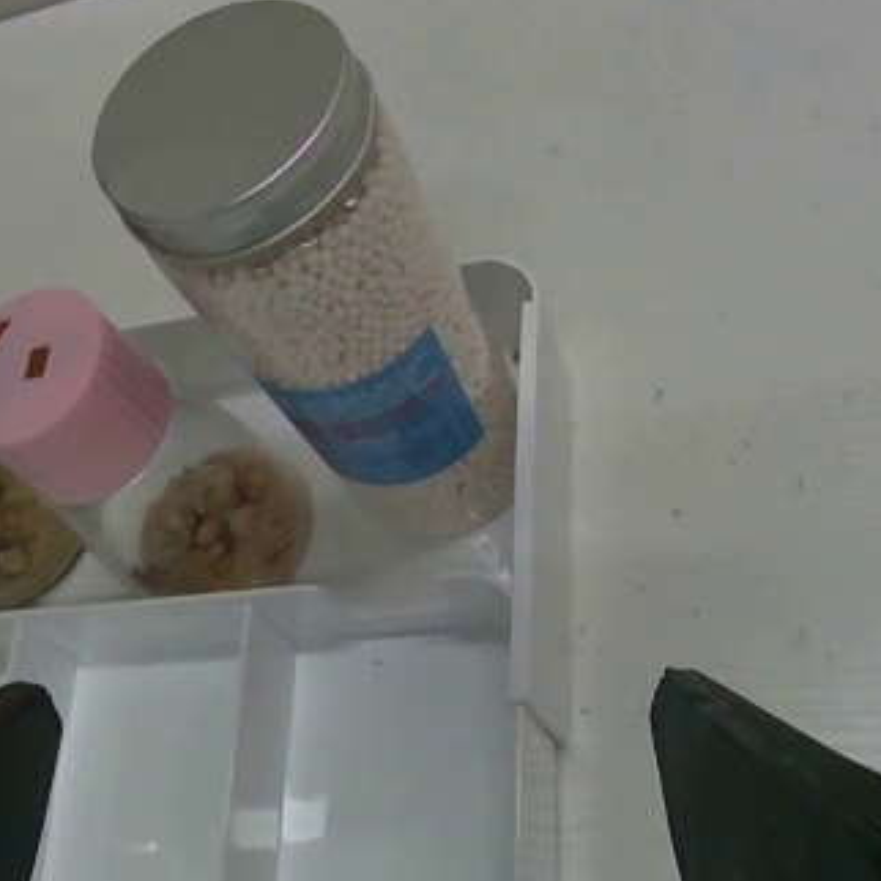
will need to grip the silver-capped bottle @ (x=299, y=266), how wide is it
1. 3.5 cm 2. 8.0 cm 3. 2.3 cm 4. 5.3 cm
4
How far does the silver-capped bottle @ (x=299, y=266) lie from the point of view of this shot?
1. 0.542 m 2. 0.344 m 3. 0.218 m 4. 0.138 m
3
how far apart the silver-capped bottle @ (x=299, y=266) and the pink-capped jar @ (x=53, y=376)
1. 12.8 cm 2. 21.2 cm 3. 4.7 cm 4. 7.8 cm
4
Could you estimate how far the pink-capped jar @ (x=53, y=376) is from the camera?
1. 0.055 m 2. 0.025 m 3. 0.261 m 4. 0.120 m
3
